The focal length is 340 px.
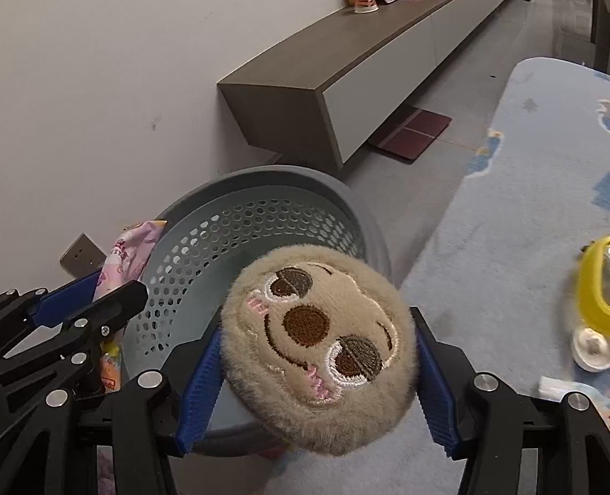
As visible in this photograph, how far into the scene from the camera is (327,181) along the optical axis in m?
0.283

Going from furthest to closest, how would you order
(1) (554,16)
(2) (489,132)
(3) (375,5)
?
(1) (554,16) > (3) (375,5) > (2) (489,132)

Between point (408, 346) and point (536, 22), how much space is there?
8.279 feet

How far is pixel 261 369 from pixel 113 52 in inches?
28.26

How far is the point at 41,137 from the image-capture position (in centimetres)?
48.1

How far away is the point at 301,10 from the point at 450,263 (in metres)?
0.912

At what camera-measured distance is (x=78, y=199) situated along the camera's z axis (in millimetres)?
592

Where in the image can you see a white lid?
[595,346]

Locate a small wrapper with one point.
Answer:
(604,406)

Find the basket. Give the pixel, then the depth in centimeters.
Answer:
[262, 188], 33.9 centimeters

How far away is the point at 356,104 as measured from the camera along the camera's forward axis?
66.2 cm

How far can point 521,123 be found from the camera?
11.42 inches

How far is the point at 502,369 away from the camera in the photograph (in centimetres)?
17.3

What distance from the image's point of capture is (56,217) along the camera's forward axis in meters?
0.564

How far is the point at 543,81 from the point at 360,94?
0.404 m

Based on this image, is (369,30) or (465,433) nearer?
(465,433)

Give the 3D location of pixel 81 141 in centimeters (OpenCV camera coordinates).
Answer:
(-46.2, -21.3, 55.1)

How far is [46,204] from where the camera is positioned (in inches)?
21.19

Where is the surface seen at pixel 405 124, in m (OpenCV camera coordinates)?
(0.327, -0.403, 1.011)

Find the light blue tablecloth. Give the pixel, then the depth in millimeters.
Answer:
(560, 194), 227 millimeters

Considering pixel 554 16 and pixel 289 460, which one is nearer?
pixel 289 460
